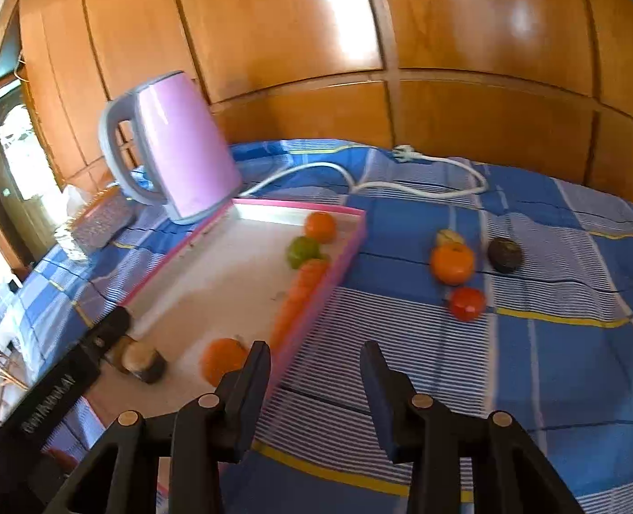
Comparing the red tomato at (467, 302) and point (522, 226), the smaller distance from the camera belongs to the red tomato at (467, 302).
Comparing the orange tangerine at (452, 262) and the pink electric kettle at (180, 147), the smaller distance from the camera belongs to the orange tangerine.
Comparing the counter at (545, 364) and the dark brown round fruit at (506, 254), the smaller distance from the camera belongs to the counter.
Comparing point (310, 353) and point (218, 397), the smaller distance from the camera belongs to point (218, 397).
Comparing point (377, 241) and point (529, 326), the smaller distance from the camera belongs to point (529, 326).
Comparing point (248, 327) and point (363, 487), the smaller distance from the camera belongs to point (363, 487).
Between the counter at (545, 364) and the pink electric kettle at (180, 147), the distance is 0.485 meters.
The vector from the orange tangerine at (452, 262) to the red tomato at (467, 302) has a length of 0.041 meters.
